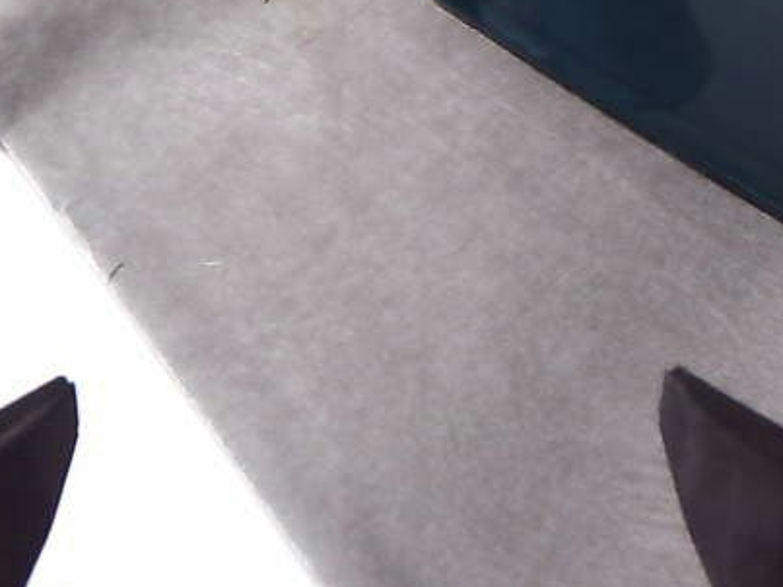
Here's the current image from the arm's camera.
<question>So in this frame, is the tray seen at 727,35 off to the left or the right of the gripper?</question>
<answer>right</answer>
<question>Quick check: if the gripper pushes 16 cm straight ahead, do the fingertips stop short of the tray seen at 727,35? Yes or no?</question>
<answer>yes</answer>
